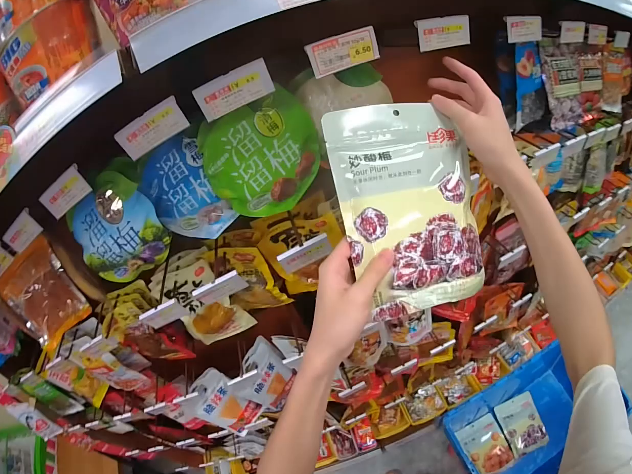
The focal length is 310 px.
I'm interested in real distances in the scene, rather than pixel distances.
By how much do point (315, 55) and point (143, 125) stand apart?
0.655 ft

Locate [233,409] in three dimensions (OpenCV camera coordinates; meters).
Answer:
(-0.242, 0.477, 0.762)

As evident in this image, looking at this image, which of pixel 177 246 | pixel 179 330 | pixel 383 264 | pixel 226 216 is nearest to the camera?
pixel 383 264

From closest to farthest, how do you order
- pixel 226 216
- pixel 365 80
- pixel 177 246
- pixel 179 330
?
1. pixel 365 80
2. pixel 226 216
3. pixel 177 246
4. pixel 179 330

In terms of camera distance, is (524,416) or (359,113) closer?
(359,113)

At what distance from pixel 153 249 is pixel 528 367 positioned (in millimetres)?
1067

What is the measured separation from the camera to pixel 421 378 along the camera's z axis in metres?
1.121

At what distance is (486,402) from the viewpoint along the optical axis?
878 mm

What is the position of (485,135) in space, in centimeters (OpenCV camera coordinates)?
(17.7, -11.2, 28.8)

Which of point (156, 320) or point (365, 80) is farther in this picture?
point (156, 320)

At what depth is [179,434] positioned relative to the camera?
93.5cm

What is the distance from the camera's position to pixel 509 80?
1.705ft

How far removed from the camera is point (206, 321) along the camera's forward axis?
630 mm

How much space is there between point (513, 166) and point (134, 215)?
0.475 metres

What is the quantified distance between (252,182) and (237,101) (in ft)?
0.419

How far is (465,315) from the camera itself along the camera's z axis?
783 mm

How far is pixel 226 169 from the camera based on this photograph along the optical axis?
40.1cm

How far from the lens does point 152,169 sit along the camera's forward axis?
39.7cm

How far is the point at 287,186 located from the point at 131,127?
0.773ft

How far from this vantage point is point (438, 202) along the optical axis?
323mm

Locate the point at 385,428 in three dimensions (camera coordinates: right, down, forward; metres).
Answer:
(0.295, 0.850, 1.177)

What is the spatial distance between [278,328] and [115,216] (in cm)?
47.9

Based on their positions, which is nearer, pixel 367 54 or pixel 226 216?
pixel 367 54
